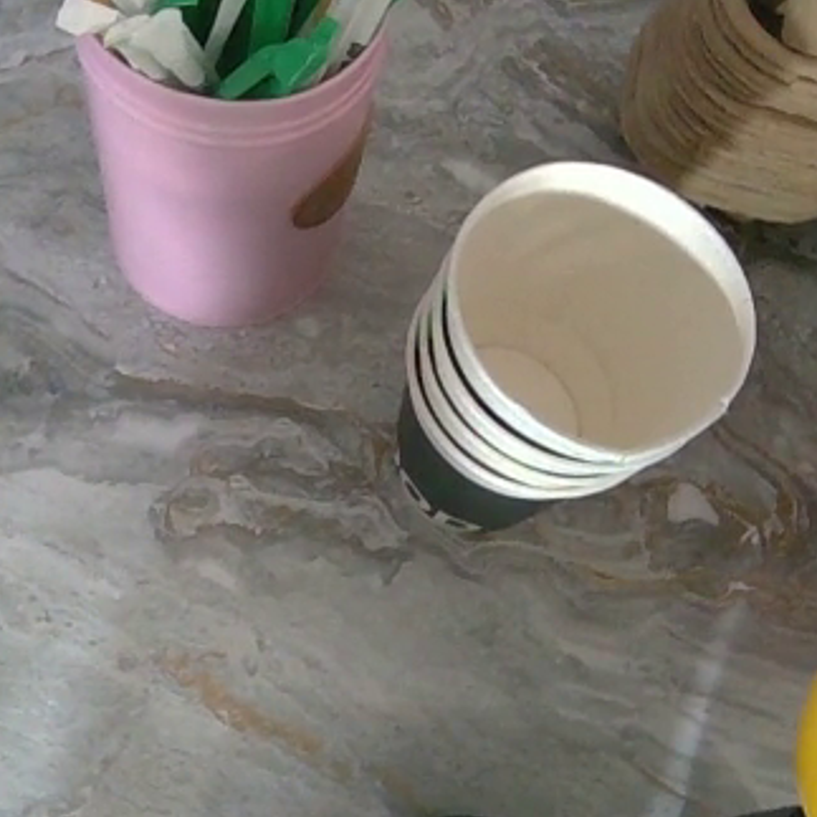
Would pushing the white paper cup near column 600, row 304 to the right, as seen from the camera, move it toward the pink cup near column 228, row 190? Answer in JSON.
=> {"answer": "no"}
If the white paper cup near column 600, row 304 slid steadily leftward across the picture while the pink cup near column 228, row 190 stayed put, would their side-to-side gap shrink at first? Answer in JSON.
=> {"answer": "yes"}
